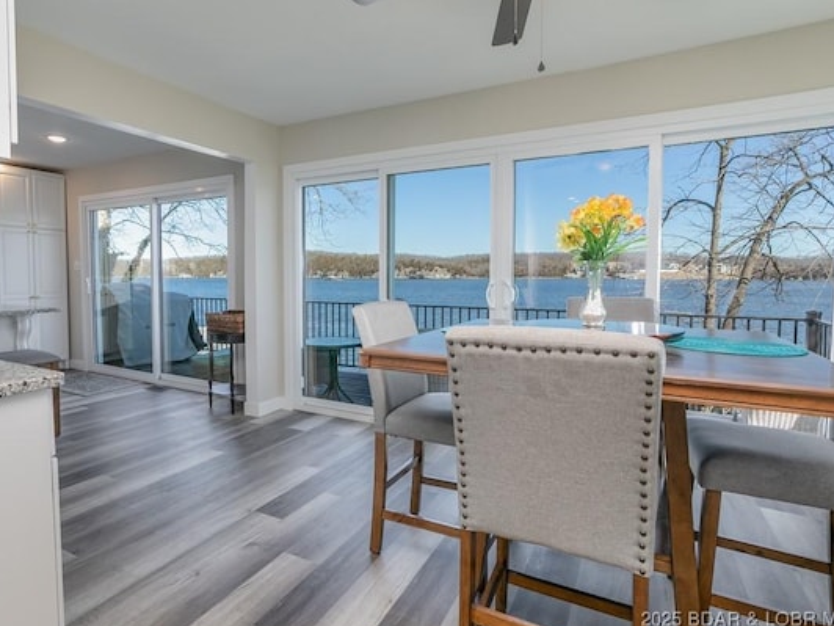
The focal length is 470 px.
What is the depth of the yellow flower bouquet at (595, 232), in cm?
171.4
